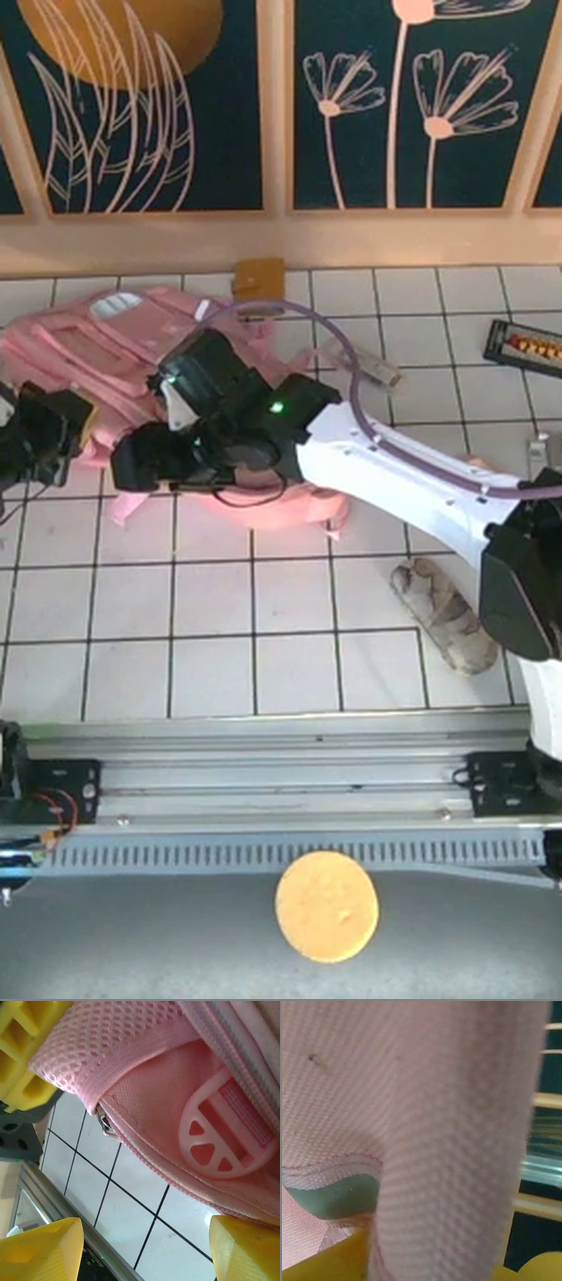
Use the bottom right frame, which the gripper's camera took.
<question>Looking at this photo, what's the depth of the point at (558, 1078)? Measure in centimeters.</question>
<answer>68.5 cm</answer>
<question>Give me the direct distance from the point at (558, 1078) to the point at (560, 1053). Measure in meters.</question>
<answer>0.067 m</answer>
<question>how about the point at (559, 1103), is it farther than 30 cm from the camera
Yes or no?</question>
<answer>Yes</answer>
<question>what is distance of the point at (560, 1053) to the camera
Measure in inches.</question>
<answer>24.7 in</answer>
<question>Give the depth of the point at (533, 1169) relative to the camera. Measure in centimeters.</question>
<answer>96.0 cm</answer>
